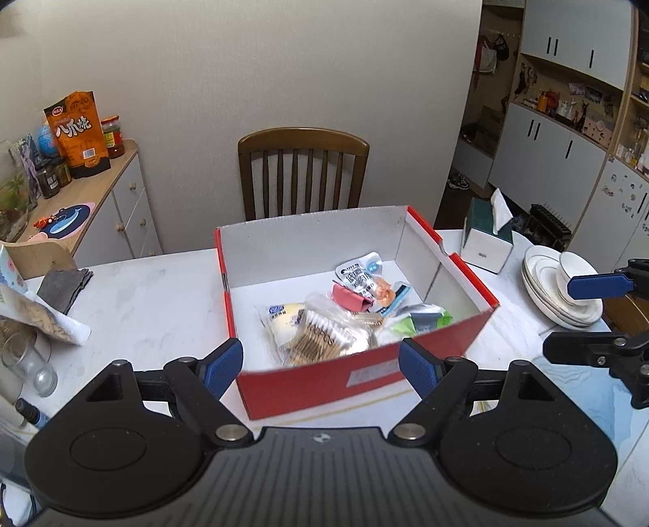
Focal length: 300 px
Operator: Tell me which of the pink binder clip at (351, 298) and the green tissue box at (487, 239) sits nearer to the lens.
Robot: The pink binder clip.
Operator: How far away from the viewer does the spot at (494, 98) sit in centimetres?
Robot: Approx. 211.1 cm.
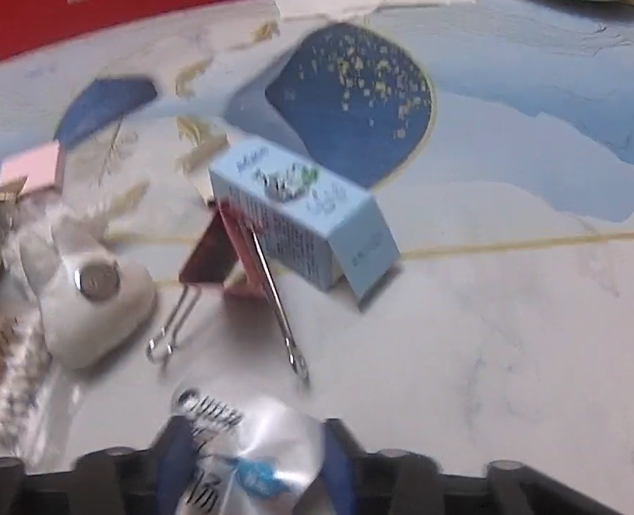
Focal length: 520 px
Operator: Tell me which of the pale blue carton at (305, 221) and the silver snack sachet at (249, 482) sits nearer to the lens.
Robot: The silver snack sachet.
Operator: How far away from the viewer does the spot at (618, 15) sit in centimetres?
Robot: Approx. 39.8 cm.
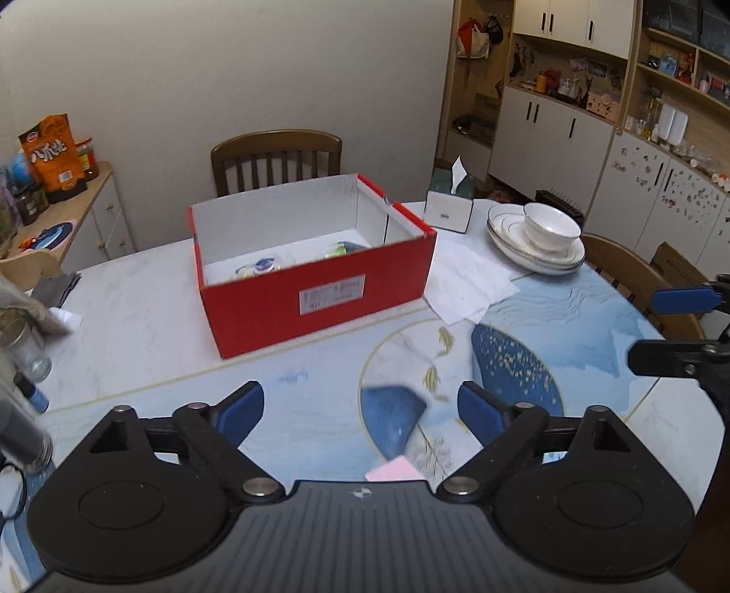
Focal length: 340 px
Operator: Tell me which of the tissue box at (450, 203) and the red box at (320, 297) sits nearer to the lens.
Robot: The red box.
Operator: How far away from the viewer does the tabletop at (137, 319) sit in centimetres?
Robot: Approx. 41.3 cm.
